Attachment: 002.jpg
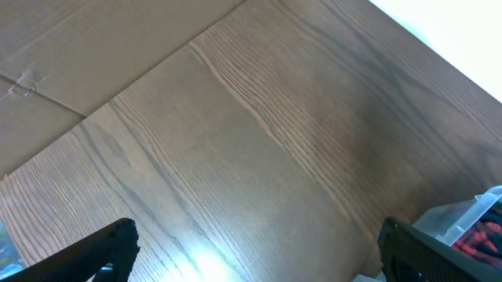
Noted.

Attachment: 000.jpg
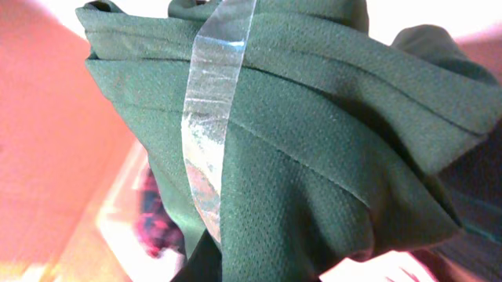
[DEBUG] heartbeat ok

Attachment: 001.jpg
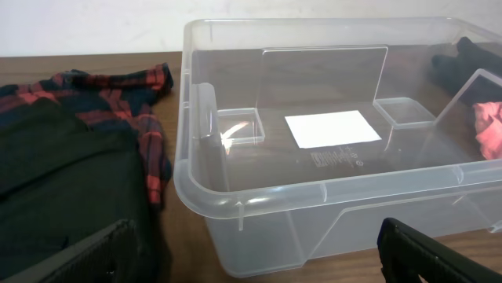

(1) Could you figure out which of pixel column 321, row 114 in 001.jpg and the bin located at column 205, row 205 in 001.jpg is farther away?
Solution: pixel column 321, row 114 in 001.jpg
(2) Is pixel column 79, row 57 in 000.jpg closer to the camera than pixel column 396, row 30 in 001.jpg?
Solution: No
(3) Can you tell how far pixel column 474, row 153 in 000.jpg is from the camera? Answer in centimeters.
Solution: 25.1
